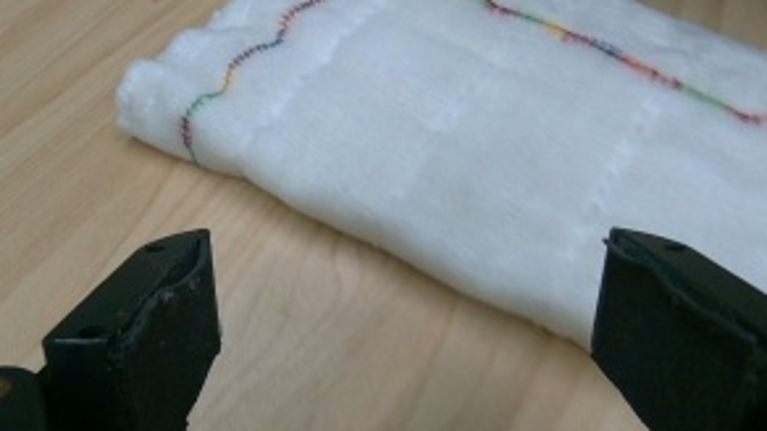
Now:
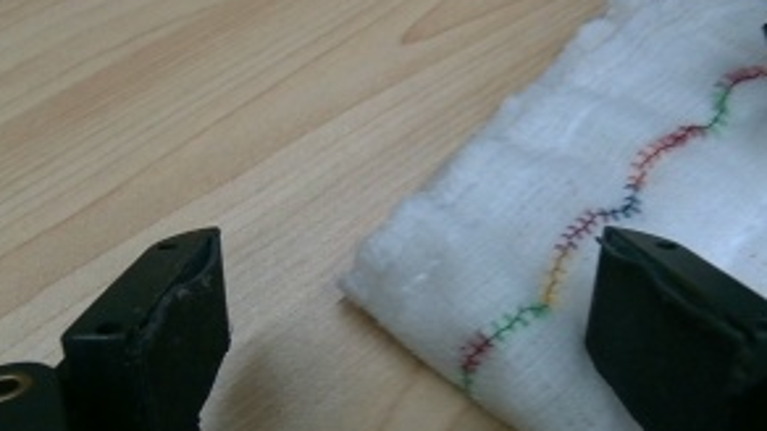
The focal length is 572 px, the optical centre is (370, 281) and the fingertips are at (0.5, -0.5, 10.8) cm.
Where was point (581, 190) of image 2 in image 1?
[247, 41]
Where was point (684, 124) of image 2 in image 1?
out of view
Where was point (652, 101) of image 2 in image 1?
out of view
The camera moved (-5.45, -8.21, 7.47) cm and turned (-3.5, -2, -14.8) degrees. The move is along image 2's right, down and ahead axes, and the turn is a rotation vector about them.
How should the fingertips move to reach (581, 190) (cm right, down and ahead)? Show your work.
Match in image 1: (247, 41)
Lens distortion: small
With the camera's turn undone = (247, 41) rotated by (3.5, 2, 14.8) degrees = (336, -21)
Disparity in x = 336 - 581 = -245 px
Pixels from centre = 336 - 370 = -34 px
Depth = (focal length * move right - pixels from centre * move ahead) / disparity = (572 * (-5.45) - (-34) * 7.47) / (-245) = (-3117.4 - (-253.98)) / (-245) = -2863.42 / (-245) = 11.7 cm
Right of the camera = (x - centre x) * depth / focal length = (581 - 370) * 11.7 / 572 = 4.3 cm
Down from the camera = (y - centre y) * depth / focal length = (190 - 281) * 11.7 / 572 = -1.9 cm
Offset = (right, down, depth) - fingertips = (4.3, -1.9, 11.7) - (0.5, -0.5, 10.8) = (3.8, -1.4, 0.9) cm
Is that point where the fingertips would close? maybe
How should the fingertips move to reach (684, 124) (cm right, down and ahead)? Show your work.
Match in image 1: out of view, so can't triangulate
Depth by eye ~ 12.4 cm
Right of the camera = (x - centre x) * depth / focal length = (684 - 370) * 12.4 / 572 = 6.8 cm
Down from the camera = (y - centre y) * depth / focal length = (124 - 281) * 12.4 / 572 = -3.4 cm
Offset = (right, down, depth) - fingertips = (6.8, -3.4, 12.4) - (0.5, -0.5, 10.8) = (6.3, -2.9, 1.6) cm
Is that point where the fingertips would close? no
